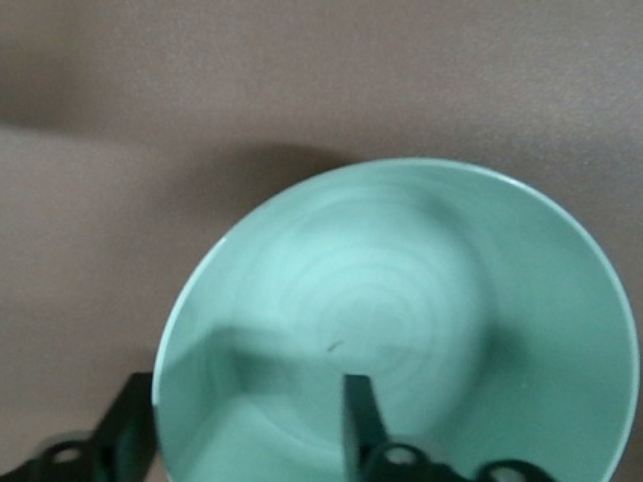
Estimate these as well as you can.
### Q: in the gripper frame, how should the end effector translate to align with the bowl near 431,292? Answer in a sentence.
The offset is 56 millimeters to the right and 33 millimeters up.

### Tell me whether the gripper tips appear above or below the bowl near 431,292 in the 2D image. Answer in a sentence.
In the 2D image, the gripper tips are below the bowl near 431,292.

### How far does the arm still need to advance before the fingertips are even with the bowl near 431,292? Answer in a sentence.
The bowl near 431,292 is 22 millimeters ahead.

